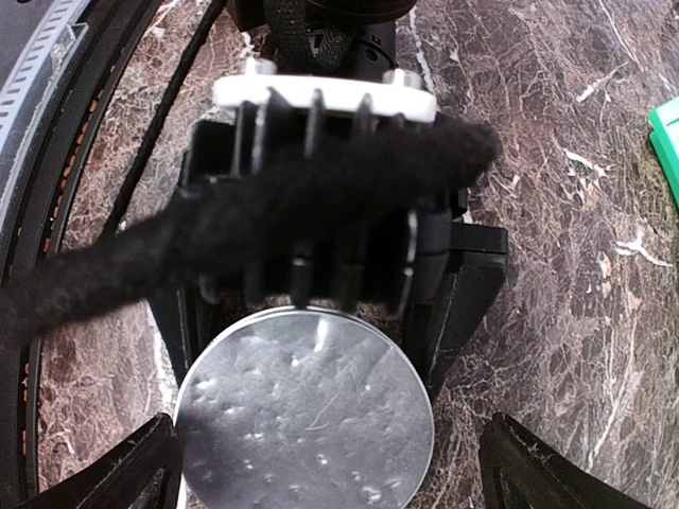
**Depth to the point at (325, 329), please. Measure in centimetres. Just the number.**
10.5

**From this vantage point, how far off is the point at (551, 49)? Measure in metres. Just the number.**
0.219

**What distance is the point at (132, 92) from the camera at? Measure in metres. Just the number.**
0.194

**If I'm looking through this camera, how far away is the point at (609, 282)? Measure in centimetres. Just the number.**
18.4

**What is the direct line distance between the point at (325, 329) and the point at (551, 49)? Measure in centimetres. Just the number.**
28.0

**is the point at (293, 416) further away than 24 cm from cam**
no

